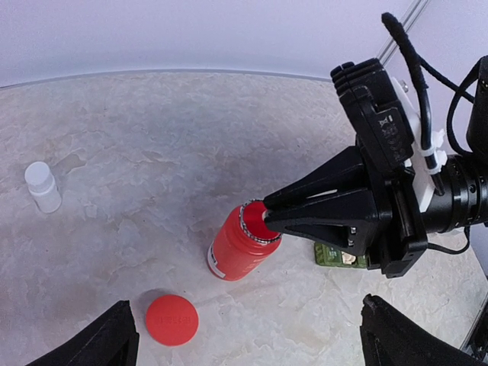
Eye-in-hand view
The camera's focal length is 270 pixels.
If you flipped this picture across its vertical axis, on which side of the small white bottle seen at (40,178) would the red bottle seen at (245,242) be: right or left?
left
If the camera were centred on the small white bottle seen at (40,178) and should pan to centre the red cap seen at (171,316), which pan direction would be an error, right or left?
left
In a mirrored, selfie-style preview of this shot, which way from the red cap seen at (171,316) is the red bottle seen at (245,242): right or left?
left
